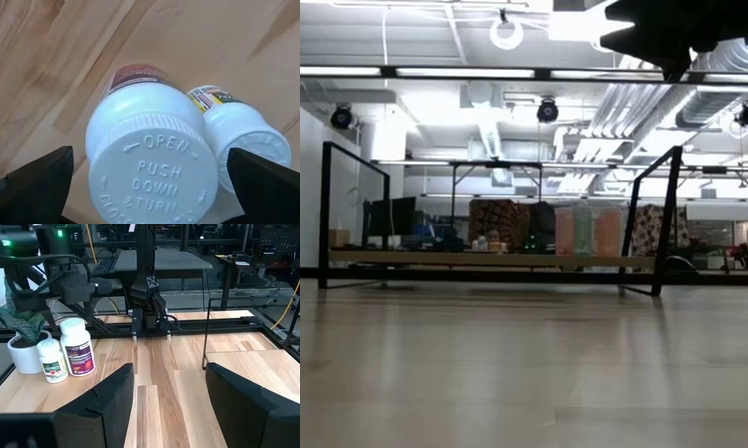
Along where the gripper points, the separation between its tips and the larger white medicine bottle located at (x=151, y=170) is 0.010 metres.
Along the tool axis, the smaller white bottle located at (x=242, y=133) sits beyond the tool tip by 0.047 metres.
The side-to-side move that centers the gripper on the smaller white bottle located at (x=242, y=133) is 0.059 metres to the right.
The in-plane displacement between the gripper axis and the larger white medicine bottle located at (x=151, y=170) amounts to 0.001 metres to the left and 0.012 metres down.
